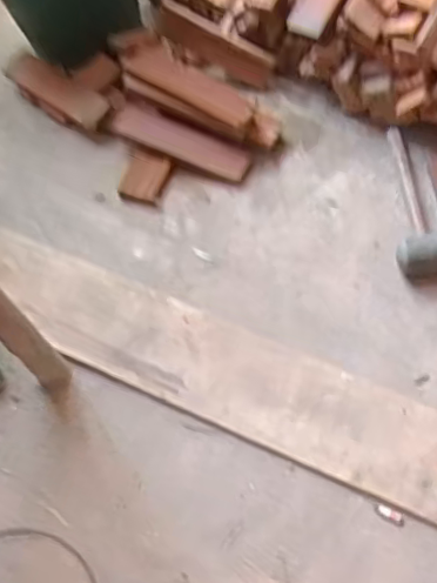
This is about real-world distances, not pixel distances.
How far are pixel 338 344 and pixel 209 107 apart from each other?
0.474 m

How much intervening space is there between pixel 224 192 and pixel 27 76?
0.436 meters

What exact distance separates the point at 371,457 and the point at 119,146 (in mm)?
692

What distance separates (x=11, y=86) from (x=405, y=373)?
2.987 ft

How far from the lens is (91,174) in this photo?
122.5 cm

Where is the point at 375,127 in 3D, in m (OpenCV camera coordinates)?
(0.284, -0.295, 1.214)

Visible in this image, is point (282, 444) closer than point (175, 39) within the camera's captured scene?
Yes

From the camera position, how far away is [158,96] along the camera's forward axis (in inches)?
47.71

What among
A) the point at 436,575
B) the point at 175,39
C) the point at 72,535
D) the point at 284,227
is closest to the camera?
the point at 436,575

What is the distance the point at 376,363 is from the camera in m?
0.985

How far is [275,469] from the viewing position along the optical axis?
0.918 meters

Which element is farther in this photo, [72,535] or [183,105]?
[183,105]

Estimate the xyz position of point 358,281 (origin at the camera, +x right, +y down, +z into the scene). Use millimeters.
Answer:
(224, -16, 1073)

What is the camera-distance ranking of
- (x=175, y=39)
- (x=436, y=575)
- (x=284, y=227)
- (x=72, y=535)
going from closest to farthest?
(x=436, y=575), (x=72, y=535), (x=284, y=227), (x=175, y=39)

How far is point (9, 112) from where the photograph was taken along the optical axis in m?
1.339

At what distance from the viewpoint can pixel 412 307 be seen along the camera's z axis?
1028mm

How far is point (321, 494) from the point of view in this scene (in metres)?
0.891

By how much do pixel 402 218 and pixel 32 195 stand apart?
62.7cm

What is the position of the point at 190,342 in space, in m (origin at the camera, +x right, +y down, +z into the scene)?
(-0.037, 0.075, 1.030)

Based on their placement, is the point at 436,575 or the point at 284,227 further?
the point at 284,227

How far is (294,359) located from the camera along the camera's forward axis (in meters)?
0.998

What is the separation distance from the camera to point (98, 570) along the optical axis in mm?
899

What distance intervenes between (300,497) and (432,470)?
0.588ft
